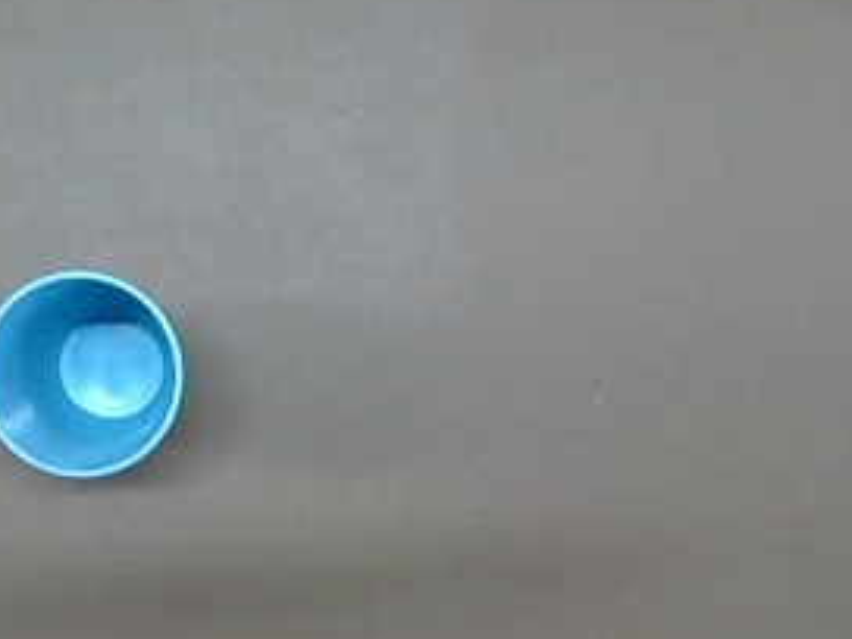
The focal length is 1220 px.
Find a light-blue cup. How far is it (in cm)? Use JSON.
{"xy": [79, 352], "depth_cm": 55.4}
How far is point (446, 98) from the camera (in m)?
0.557
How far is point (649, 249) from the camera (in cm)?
57.2
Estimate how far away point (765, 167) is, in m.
0.570
